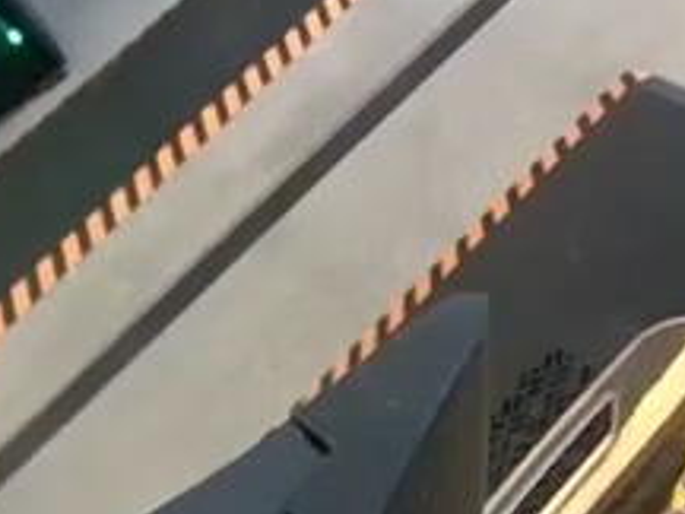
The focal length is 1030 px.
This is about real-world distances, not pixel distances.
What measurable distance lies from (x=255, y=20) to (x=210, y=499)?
8.388 ft

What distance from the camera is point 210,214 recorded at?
2175mm

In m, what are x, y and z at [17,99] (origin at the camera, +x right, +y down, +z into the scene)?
(-0.795, -0.400, 2.704)

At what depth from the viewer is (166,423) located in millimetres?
1881

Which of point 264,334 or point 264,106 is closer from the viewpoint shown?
point 264,334

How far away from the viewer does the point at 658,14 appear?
78.25 inches

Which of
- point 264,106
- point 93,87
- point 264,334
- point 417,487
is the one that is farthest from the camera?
point 93,87

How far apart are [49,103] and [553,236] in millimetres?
1467

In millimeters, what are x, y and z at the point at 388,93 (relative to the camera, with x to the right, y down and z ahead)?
(102, -348, 2173)

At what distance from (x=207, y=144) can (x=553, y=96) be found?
790 mm

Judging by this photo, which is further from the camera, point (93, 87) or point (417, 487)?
point (93, 87)

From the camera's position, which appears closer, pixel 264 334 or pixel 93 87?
pixel 264 334

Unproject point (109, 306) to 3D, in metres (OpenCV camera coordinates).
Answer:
(-0.442, 0.090, 2.130)

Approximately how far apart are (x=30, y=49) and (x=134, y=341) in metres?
1.00

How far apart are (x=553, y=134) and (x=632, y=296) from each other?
422 mm

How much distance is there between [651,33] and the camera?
196.1cm

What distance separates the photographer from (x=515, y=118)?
6.464ft

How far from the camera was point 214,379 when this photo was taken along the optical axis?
189.6 cm

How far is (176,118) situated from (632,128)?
109.1cm

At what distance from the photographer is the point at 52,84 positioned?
2738 millimetres

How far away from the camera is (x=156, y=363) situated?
197.8cm

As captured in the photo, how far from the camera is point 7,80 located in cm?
267.3

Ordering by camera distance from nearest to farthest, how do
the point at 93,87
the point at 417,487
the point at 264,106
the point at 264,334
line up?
the point at 417,487, the point at 264,334, the point at 264,106, the point at 93,87
